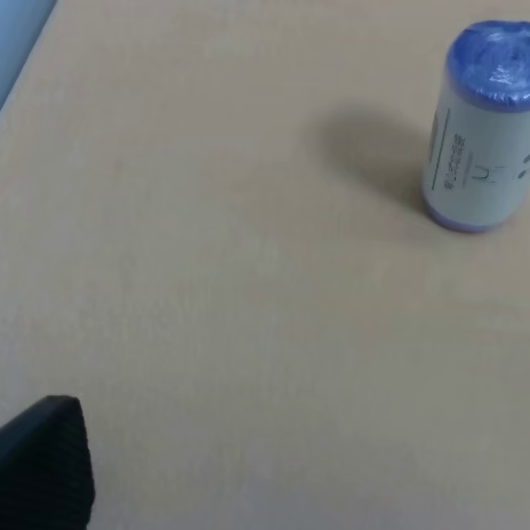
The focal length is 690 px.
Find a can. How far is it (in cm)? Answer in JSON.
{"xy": [506, 71], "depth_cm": 35.6}
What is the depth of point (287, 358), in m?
0.39
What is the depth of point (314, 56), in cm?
52.7
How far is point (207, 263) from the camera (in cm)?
42.5
